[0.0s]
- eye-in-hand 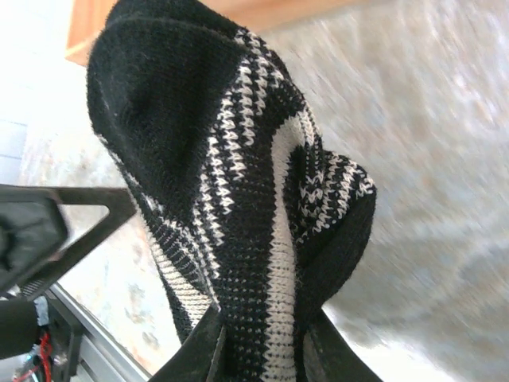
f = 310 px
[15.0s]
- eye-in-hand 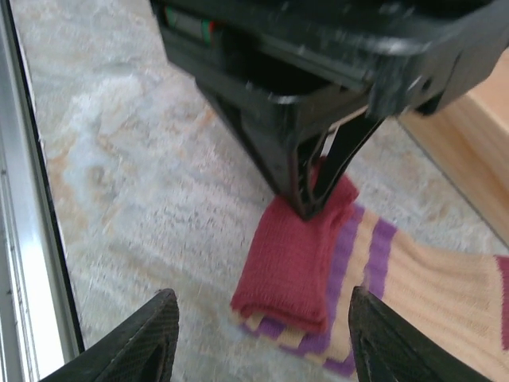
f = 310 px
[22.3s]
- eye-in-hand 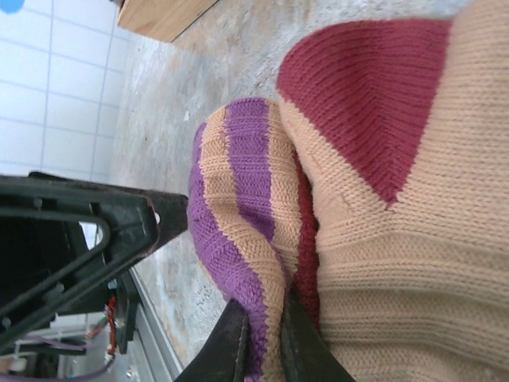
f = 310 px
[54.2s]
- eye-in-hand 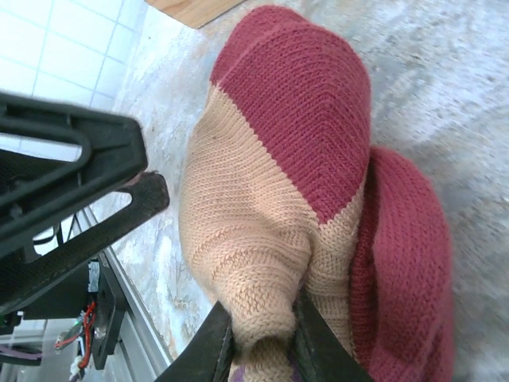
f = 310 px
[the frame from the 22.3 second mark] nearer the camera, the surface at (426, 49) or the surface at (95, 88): the surface at (426, 49)
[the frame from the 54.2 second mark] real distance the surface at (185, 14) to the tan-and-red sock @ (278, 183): 24 centimetres
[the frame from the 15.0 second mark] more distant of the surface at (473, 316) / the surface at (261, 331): the surface at (473, 316)
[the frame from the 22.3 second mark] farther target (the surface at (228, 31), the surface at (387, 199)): the surface at (228, 31)
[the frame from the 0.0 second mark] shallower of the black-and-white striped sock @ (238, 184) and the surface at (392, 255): the black-and-white striped sock @ (238, 184)
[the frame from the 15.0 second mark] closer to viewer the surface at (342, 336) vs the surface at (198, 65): the surface at (198, 65)
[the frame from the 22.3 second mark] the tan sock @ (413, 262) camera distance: 7 centimetres
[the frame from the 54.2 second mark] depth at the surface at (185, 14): 26 centimetres
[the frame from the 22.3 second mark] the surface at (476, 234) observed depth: 6 centimetres
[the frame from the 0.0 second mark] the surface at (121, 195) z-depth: 18 centimetres
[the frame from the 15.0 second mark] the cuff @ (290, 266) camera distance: 13 centimetres
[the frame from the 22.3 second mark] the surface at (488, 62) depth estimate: 6 centimetres
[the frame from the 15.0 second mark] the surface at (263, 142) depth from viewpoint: 9 centimetres
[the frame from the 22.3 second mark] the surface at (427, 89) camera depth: 7 centimetres
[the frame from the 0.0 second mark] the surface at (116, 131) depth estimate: 8 centimetres
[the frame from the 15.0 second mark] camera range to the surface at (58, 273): 13 centimetres
